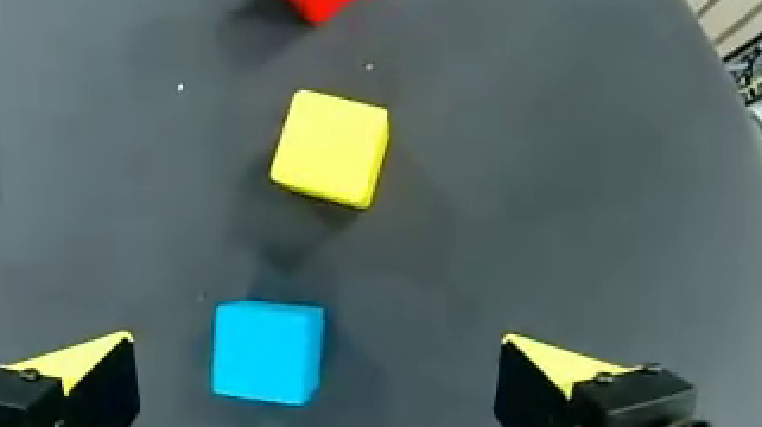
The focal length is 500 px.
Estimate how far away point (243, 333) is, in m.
0.15
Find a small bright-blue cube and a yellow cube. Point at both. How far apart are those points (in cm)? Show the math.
Small bright-blue cube: at (269, 345), depth ≈ 14.7 cm
Yellow cube: at (331, 148), depth ≈ 15.4 cm
Difference in the image plane ≈ 6.4 cm
Depth difference = 15.4 − 14.7 = 0.7 cm
Distance = √(difference in the image plane² + depth difference²) = √(6.4² + 0.7²) = 6.4 cm
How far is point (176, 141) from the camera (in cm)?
19.6
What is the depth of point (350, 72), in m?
0.19
